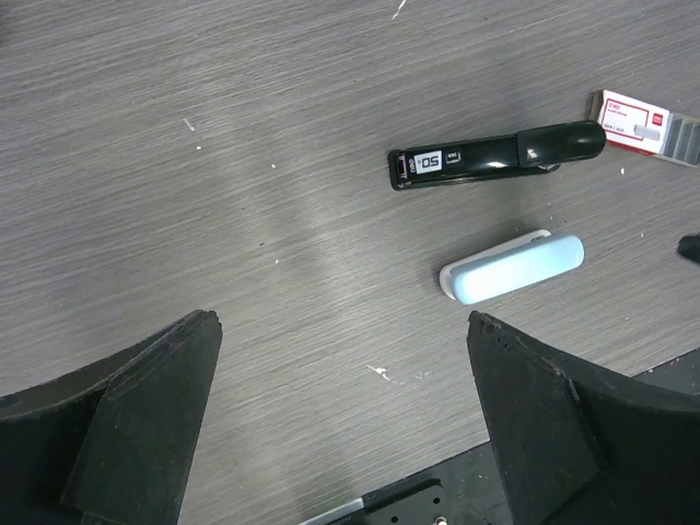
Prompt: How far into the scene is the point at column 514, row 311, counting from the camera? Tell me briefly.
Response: I'd say 37.5 cm.

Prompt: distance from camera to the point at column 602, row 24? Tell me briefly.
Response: 36.1 cm from the camera.

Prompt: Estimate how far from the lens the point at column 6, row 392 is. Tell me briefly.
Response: Roughly 30.9 cm.

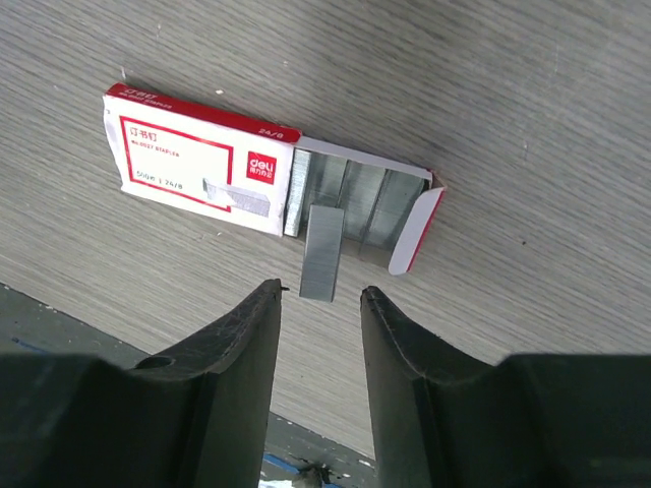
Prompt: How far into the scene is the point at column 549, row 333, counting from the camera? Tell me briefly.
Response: I'd say 15.9 cm.

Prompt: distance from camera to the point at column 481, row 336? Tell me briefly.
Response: 16.9 cm from the camera.

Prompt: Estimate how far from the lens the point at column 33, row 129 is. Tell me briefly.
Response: Roughly 16.4 cm.

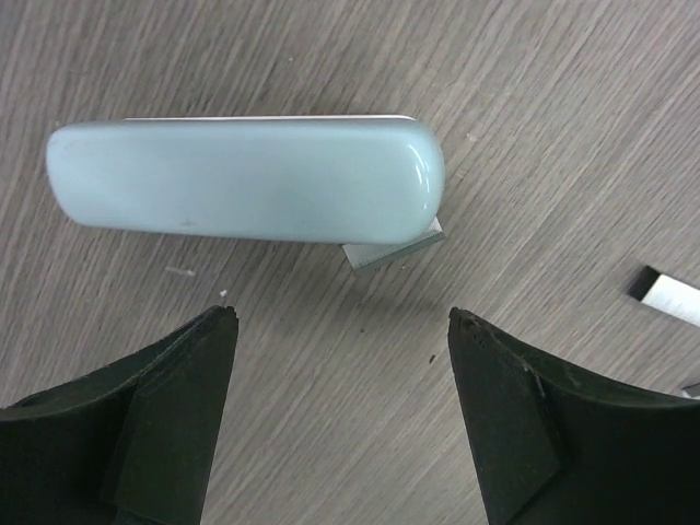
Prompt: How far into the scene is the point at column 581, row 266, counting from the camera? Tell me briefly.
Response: I'd say 15.4 cm.

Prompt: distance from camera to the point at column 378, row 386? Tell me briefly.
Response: 17.4 cm from the camera.

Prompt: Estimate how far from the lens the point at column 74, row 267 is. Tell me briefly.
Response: Roughly 16.1 cm.

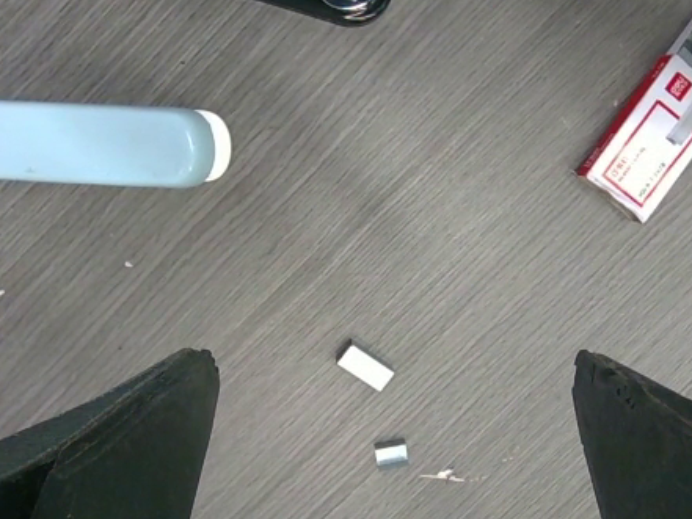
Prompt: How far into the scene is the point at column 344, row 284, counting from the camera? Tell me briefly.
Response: I'd say 29.1 cm.

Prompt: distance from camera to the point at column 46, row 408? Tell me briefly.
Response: 29.5 cm from the camera.

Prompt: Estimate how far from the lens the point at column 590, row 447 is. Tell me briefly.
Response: Roughly 13.0 cm.

